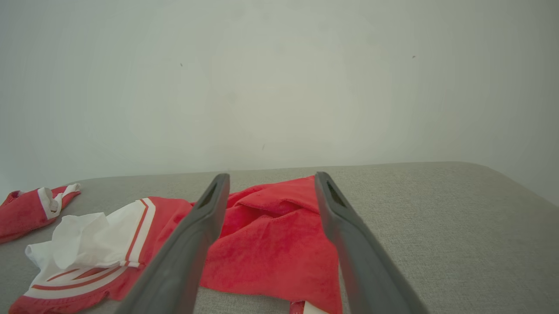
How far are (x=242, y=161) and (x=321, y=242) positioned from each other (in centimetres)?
47.5

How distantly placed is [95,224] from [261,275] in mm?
207

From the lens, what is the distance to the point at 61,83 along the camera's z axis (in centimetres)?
62.6

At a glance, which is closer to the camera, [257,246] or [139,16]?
[257,246]

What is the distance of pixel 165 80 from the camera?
58.4 centimetres

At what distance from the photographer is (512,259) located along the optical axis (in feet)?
0.703

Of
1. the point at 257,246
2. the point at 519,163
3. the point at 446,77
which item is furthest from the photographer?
the point at 519,163

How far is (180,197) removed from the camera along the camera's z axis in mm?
394

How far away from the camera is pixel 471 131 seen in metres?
0.531

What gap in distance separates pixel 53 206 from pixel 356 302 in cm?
52.5

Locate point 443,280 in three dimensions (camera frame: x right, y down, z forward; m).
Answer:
(0.161, 0.106, 0.205)

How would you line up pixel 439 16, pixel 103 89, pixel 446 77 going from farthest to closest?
pixel 103 89, pixel 446 77, pixel 439 16

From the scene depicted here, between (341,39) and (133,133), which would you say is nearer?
(341,39)

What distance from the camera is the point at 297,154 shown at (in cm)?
62.3

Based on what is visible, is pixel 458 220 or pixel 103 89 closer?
pixel 458 220

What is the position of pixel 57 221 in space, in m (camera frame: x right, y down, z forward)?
(-0.404, 0.086, 0.364)

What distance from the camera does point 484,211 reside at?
0.926 ft

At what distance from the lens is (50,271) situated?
0.796ft

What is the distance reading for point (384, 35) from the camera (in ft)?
1.565

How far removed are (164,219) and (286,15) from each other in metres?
0.505

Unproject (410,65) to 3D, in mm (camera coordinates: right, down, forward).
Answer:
(305, -256, 494)

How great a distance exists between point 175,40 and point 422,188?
65.6 centimetres

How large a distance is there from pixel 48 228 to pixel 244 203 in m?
0.378
